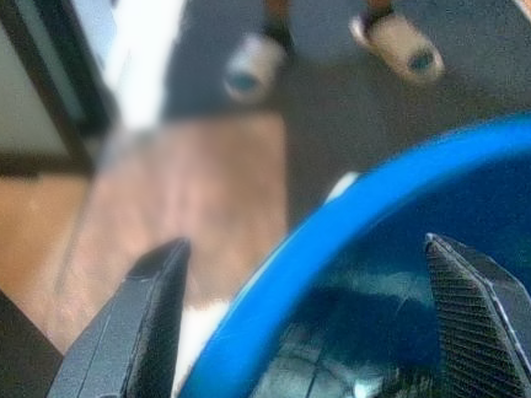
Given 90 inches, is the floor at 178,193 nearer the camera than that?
Yes
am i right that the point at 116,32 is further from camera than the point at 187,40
No
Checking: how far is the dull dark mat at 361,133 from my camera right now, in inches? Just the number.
38
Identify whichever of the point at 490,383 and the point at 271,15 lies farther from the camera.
point at 271,15
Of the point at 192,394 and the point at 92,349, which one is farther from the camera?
point at 192,394
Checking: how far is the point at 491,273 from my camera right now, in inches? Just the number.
4
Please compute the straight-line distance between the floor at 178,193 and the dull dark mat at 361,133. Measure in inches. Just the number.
15
